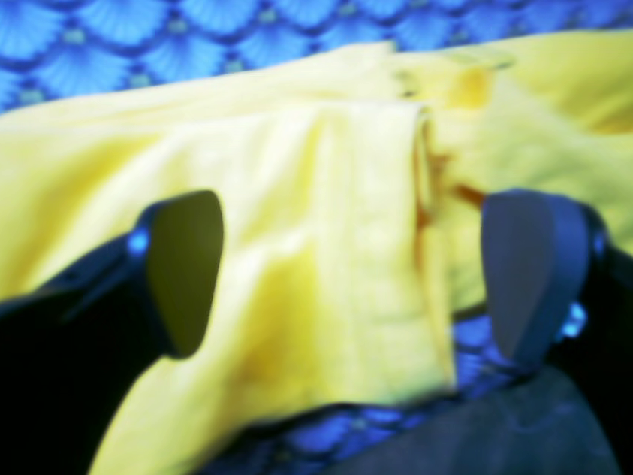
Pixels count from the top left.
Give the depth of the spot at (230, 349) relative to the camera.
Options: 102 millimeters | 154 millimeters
154 millimeters
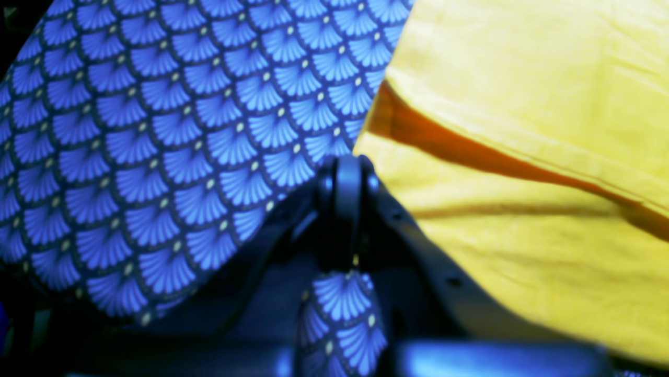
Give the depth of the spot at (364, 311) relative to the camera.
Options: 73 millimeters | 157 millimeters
157 millimeters
